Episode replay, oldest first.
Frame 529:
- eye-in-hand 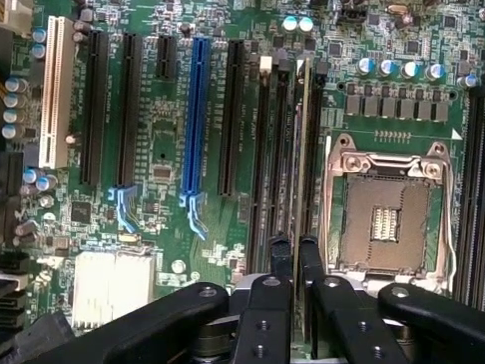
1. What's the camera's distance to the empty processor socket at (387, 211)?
0.23 m
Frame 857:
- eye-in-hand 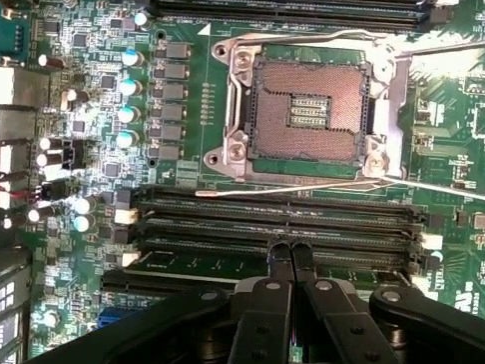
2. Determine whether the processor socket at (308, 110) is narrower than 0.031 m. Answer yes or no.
no
